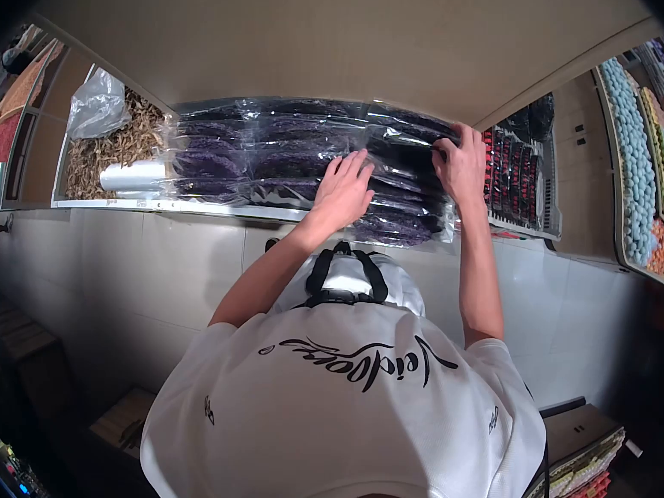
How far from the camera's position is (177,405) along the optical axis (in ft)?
0.57

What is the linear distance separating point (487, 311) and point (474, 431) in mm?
262

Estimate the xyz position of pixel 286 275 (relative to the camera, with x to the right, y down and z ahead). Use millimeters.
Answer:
(-73, 42, 416)

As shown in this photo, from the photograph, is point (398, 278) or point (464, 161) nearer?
point (464, 161)

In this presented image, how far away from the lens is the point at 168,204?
61.0 cm

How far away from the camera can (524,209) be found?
20.32 inches

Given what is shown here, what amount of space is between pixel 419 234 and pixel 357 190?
0.18 metres

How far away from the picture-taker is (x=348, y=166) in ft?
1.49

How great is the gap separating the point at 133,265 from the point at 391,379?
235.7cm

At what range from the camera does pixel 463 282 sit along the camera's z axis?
417 mm

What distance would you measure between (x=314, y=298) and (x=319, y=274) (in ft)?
0.22

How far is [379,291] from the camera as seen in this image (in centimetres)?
46.1

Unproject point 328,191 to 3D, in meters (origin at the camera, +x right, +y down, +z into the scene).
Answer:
(-0.006, -0.095, 0.432)

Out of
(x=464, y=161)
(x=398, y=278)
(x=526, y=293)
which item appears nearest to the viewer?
(x=464, y=161)

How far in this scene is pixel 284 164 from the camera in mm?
518

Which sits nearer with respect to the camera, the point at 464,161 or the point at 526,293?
the point at 464,161

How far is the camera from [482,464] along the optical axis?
5.21 inches

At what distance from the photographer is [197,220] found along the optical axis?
161.5 cm

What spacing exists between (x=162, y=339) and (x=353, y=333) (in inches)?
90.52

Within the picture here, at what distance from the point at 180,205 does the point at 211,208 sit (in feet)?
0.32

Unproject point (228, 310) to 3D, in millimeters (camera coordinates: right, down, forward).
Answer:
(-163, 94, 380)

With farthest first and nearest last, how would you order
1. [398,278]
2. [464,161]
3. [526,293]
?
[526,293] → [398,278] → [464,161]
